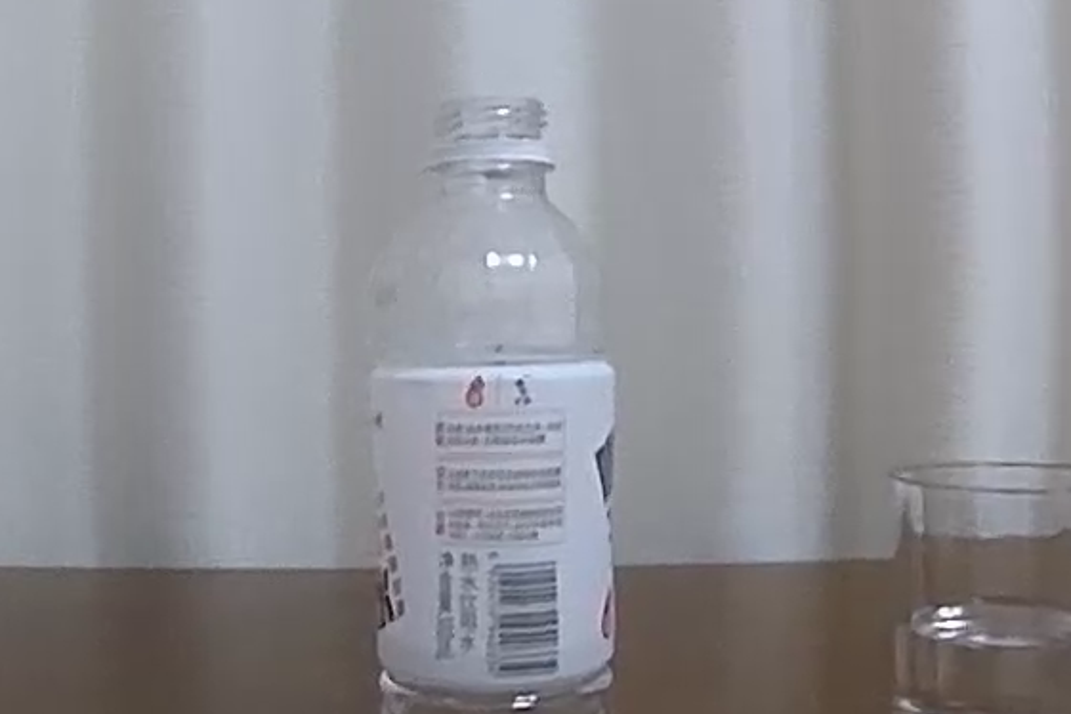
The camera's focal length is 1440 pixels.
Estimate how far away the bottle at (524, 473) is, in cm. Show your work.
Physical size: about 5.4 cm
Opposite edges: (377, 473), (613, 473)
Size in pixels = 613 - 377 = 236 px
Distance = focal length * physical size / size in pixels = 1440 * 5.4 / 236 = 32.9 cm
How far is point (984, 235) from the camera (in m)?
0.722
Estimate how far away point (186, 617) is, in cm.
57.5
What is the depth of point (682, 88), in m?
0.724
